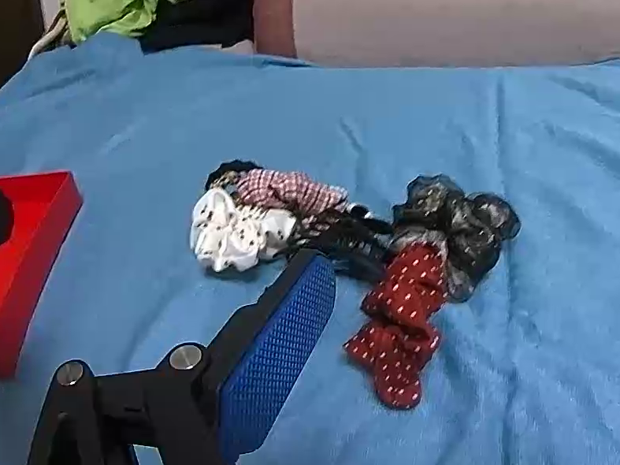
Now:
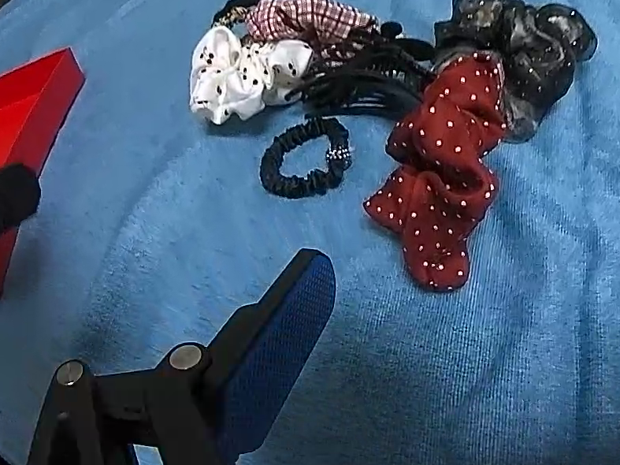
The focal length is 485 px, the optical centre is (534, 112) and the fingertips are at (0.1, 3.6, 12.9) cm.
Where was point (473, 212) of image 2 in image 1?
[423, 354]
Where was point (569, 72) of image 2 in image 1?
[498, 249]
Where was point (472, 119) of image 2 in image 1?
[423, 291]
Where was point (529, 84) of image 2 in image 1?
[466, 260]
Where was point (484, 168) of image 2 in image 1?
[431, 326]
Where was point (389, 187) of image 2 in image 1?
[362, 335]
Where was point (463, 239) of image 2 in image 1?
[417, 373]
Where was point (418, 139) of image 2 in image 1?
[385, 305]
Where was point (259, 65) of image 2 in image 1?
[253, 229]
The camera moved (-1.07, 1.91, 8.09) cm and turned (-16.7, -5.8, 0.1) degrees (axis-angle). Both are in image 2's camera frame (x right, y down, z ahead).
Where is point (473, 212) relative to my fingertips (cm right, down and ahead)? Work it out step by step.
In image 1: (423, 354)
Lens distortion: too large to triangulate
Estimated depth ≈ 19.1 cm
Right of the camera = (x - centre x) × depth / focal length = (473 - 534) × 19.1 / 485 = -2.4 cm
Down from the camera = (y - centre y) × depth / focal length = (212 - 112) × 19.1 / 485 = 3.9 cm
Offset = (right, down, depth) - fingertips = (-2.4, 3.9, 19.1) - (0.1, 3.6, 12.9) = (-2.5, 0.3, 6.2) cm
Between the fingers? no
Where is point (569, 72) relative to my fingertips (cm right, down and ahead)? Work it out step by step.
In image 1: (498, 249)
Lens distortion: too large to triangulate
Estimated depth ≈ 25.7 cm
Right of the camera = (x - centre x) × depth / focal length = (569 - 534) × 25.7 / 485 = 1.9 cm
Down from the camera = (y - centre y) × depth / focal length = (72 - 112) × 25.7 / 485 = -2.1 cm
Offset = (right, down, depth) - fingertips = (1.9, -2.1, 25.7) - (0.1, 3.6, 12.9) = (1.8, -5.7, 12.8) cm
Between the fingers? no
